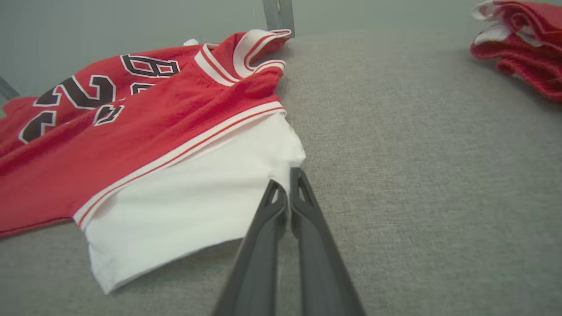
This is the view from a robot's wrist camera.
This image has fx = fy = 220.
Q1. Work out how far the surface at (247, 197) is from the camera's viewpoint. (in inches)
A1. Around 5.3 inches.

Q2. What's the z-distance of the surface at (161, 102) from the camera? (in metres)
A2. Roughly 0.203 metres from the viewpoint.

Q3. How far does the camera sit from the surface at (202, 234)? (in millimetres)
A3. The camera is 125 millimetres from the surface at (202, 234).

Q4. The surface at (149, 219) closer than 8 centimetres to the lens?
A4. No.

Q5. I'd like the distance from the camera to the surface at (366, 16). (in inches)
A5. Depth: 22.4 inches.

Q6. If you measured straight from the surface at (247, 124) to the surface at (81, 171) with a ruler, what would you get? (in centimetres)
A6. I'd say 14.0 centimetres.

